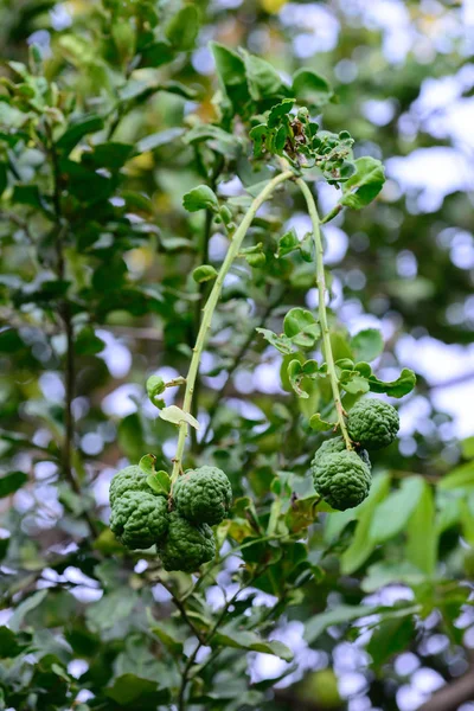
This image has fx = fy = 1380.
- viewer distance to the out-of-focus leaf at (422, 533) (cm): 177.5
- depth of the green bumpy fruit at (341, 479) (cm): 106.3
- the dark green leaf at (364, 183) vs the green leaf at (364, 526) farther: green leaf
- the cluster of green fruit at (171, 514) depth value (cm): 107.9
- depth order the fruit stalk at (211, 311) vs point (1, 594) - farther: point (1, 594)
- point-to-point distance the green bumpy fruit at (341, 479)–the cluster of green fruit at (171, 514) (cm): 13.6
